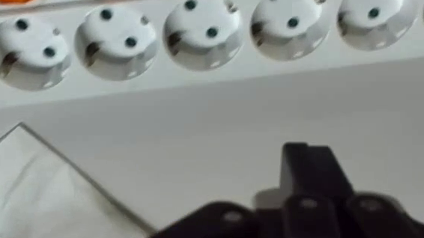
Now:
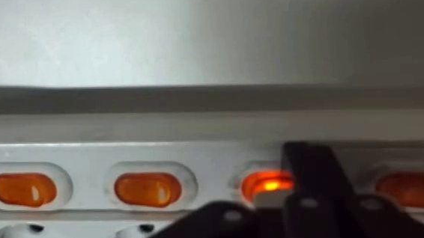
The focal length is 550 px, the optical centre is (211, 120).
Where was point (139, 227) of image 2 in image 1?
[101, 11]
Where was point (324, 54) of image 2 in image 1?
out of view
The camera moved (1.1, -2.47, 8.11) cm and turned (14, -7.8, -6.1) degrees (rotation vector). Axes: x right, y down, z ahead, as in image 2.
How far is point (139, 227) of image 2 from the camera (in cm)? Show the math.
In image 1: (101, 11)
Lens distortion: small
Corrected for the turn = (101, 11) rotated by (-14, 7.8, 6.1) degrees = (184, 141)
Disparity in y = 141 − 227 = -86 px
Pixels from centre = 141 − 120 = 21 px
Depth = (focal length × move down − pixels from centre × move ahead) ÷ disparity = (550 × (-2.47) − 21 × 8.11) ÷ (-86) = (-1358.5 − 170.31) ÷ (-86) = -1528.81 ÷ (-86) = 17.8 cm
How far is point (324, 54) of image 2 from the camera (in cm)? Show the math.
In image 1: out of view, so can't triangulate
Depth by eye ≈ 19.3 cm
